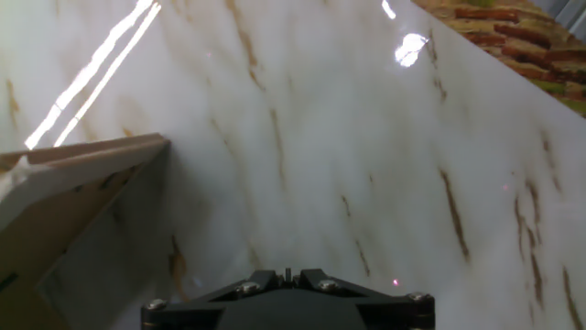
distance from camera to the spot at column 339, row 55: 16 inches
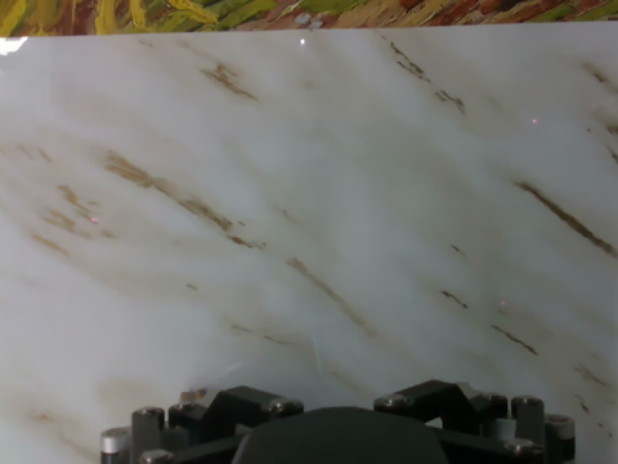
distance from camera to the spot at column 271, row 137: 17 inches
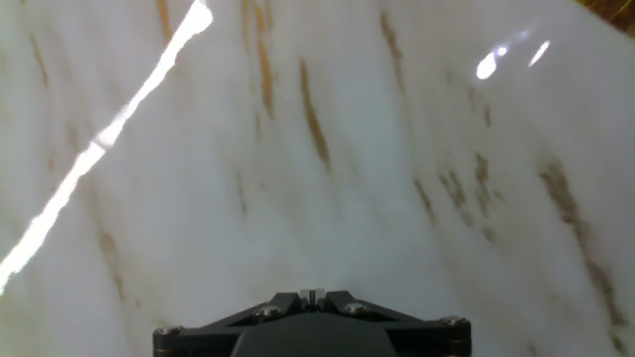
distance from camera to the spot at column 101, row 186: 12 inches
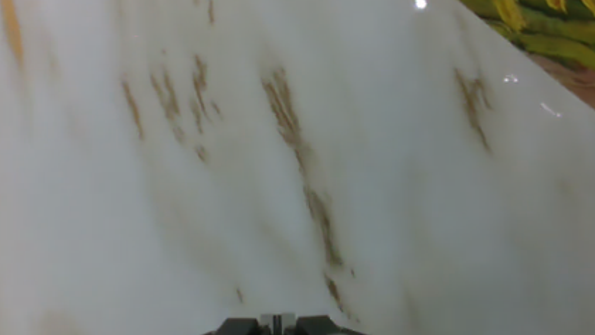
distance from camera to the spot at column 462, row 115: 13 inches
